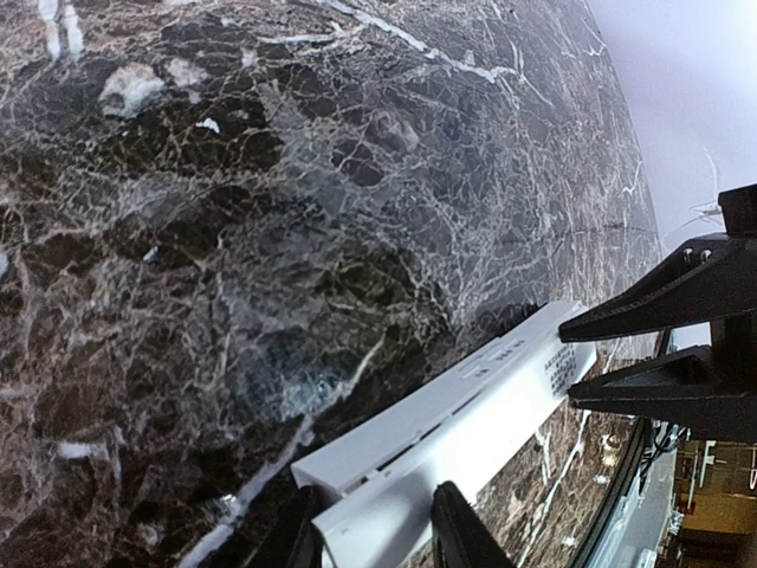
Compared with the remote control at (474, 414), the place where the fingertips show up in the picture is lower.
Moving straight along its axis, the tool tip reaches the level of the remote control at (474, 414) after 2 centimeters.
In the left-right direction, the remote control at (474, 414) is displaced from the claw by 3 centimeters to the right.
